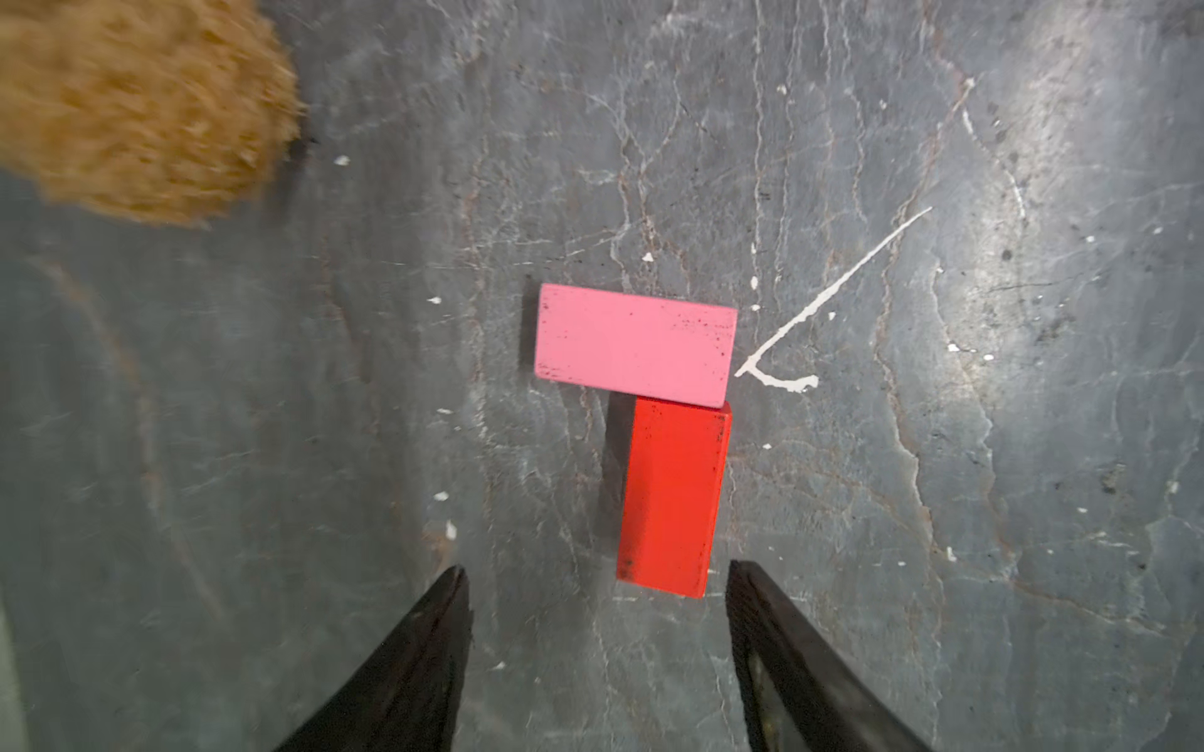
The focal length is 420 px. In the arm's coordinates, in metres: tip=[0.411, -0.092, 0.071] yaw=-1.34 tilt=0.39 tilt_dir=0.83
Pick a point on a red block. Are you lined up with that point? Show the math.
Red block: at (675, 497)
Where the gripper would land: (631, 504)
Gap right in the image: about 0.014 m
Gap up in the image: about 0.004 m
Image right, in the arm's axes = (cos(yaw), sin(yaw)) = (cos(-1.34), sin(-1.34)) = (0.229, -0.973)
Image up, in the arm's axes = (-sin(yaw), cos(yaw)) = (0.973, 0.229)
Move = gap right * image right + gap up * image up = 0.014 * (0.229, -0.973) + 0.004 * (0.973, 0.229) = (0.007, -0.013) m
Goal = tip + move = (0.411, -0.092) + (0.007, -0.013) = (0.418, -0.105) m
Length of the move = sqrt(0.007^2 + (-0.013)^2) = 0.015 m
Lined up (within 0.02 m)? 0.015 < 0.02, so yes
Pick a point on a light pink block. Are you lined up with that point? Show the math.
Light pink block: at (634, 343)
Where the gripper would land: (631, 504)
Gap right in the image: about 0.001 m
Gap up in the image: about 0.050 m
Image right, in the arm's axes = (cos(yaw), sin(yaw)) = (cos(-1.34), sin(-1.34)) = (0.229, -0.973)
Image up, in the arm's axes = (-sin(yaw), cos(yaw)) = (0.973, 0.229)
Move = gap right * image right + gap up * image up = 0.001 * (0.229, -0.973) + 0.050 * (0.973, 0.229) = (0.049, 0.010) m
Goal = tip + move = (0.411, -0.092) + (0.049, 0.010) = (0.460, -0.082) m
Length of the move = sqrt(0.049^2 + 0.010^2) = 0.050 m
Lined up (within 0.02 m)? 0.050 >= 0.02, so no
